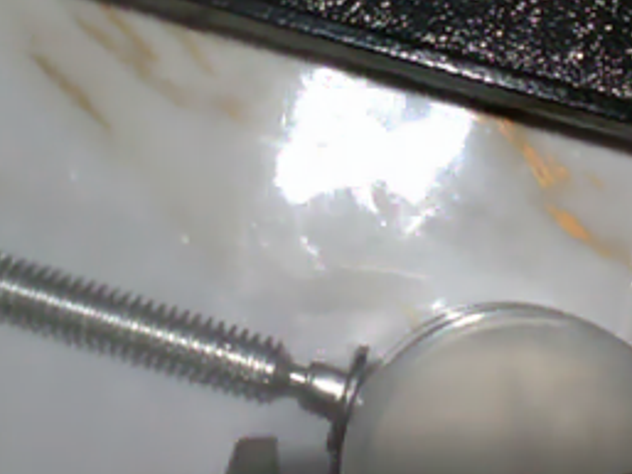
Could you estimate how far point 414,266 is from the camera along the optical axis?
28.2cm

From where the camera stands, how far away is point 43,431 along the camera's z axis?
284 mm

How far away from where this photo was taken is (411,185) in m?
0.28

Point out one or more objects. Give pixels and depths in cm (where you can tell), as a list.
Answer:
- round whitish lid (517,413)
- marbled counter (134,472): 28.3 cm

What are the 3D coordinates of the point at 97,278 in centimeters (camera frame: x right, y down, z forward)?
(-5.6, 1.1, 28.5)

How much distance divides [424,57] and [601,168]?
5.4 centimetres

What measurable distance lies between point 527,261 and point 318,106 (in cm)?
6.6

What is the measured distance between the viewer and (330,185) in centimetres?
28.4

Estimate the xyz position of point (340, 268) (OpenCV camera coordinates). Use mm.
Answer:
(6, 8, 283)

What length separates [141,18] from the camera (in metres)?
0.29

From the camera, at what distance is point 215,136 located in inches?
11.23

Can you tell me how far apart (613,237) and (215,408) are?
10.9 centimetres

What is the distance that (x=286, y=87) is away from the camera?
285 mm

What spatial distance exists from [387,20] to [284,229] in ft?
0.19

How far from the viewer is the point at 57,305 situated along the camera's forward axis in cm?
27.2
